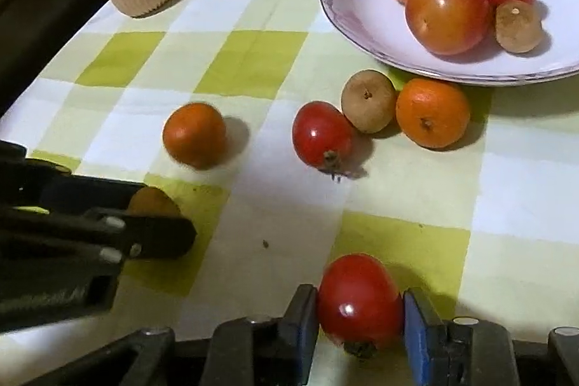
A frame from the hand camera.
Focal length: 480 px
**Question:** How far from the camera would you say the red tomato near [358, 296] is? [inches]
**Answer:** Depth: 5.4 in.

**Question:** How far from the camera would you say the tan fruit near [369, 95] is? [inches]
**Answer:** Depth: 8.4 in.

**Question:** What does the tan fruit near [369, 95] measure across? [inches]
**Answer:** I'd put it at 1.0 in.

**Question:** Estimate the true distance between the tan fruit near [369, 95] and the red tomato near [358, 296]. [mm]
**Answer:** It's about 106 mm.

